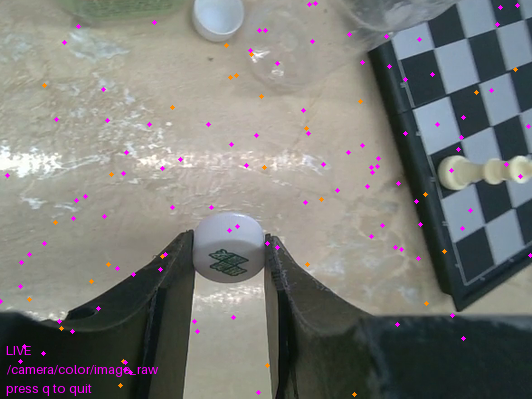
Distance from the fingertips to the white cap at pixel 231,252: 1.5 cm.
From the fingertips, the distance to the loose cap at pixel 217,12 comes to 15.3 cm.
